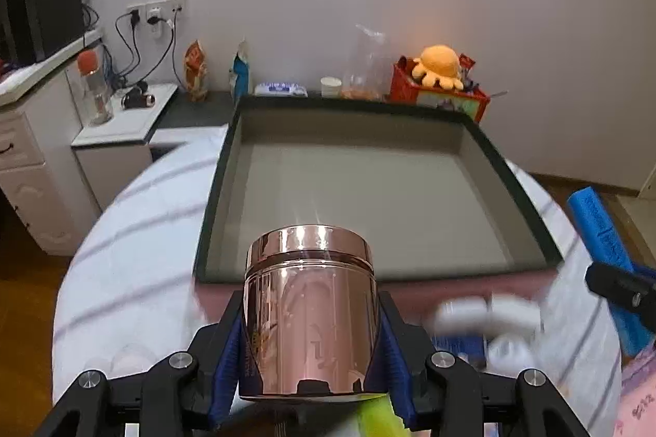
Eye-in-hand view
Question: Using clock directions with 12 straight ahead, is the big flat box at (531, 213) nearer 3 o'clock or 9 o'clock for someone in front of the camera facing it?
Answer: 9 o'clock.

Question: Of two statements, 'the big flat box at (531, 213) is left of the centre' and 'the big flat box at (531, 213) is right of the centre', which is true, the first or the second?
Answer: The second.

